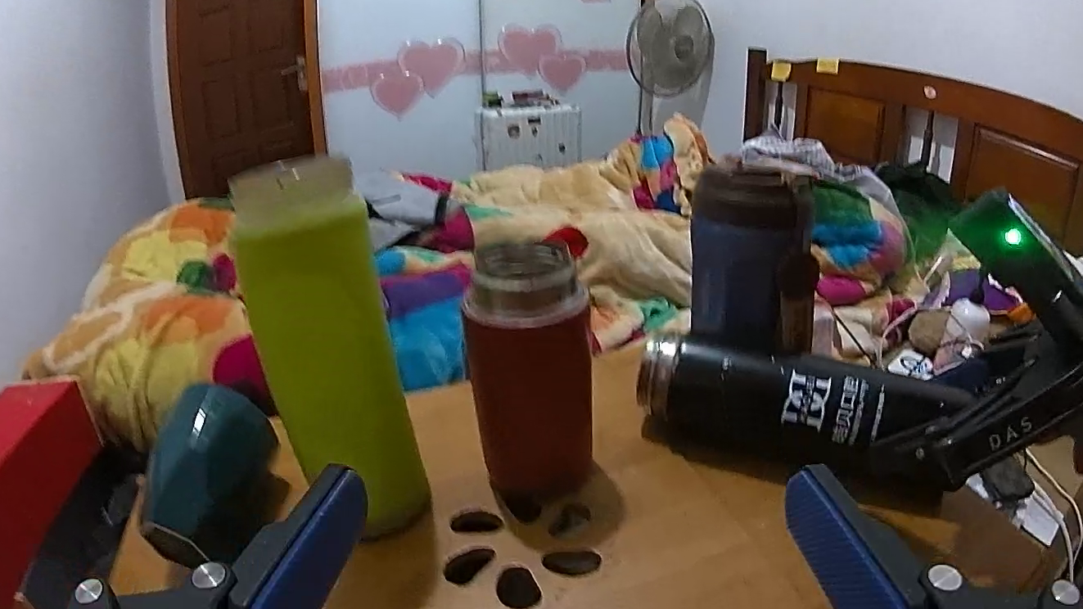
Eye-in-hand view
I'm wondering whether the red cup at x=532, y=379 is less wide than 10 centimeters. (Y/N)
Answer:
Y
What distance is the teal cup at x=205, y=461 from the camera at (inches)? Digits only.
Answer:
7.6
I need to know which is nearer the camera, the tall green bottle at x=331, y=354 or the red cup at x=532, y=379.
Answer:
tall green bottle
